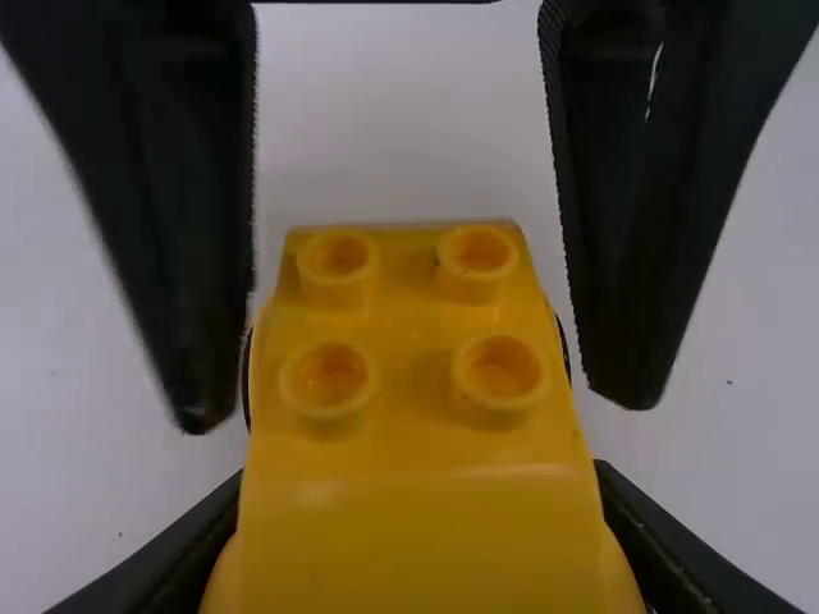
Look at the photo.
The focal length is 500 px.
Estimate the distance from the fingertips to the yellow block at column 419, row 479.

About 0.05m from the yellow block at column 419, row 479.

